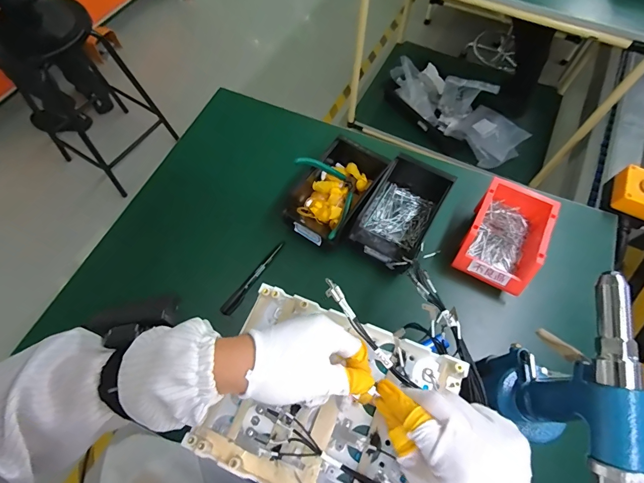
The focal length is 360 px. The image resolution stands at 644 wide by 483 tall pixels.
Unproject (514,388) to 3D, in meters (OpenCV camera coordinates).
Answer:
(0.214, 0.164, 0.399)

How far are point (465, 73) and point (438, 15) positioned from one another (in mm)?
463

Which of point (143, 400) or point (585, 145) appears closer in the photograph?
point (143, 400)

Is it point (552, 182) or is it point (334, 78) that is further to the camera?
point (334, 78)

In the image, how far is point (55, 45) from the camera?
1.208m

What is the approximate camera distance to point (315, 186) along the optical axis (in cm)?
61.8

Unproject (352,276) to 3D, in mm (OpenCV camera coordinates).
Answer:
(50, 57, 584)

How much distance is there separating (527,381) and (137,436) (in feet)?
1.666

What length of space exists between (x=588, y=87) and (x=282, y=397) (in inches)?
77.59

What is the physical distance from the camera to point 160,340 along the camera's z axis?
0.903 feet

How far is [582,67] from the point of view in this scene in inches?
66.61

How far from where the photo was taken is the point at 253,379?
275 millimetres

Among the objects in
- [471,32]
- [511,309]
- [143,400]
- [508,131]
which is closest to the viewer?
[143,400]

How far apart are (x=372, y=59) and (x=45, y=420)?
2290 millimetres

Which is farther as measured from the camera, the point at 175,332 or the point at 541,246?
the point at 541,246

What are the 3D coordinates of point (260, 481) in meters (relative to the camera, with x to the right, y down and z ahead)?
(-0.056, 0.218, 0.326)

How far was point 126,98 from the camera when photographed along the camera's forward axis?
1837 mm

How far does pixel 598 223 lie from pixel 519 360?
415 mm

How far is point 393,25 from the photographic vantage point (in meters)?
2.201

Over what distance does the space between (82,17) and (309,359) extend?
1472 mm

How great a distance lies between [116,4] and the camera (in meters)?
2.077

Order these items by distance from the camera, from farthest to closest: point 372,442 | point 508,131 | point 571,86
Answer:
1. point 571,86
2. point 508,131
3. point 372,442

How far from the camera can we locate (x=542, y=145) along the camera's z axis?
1.684 meters
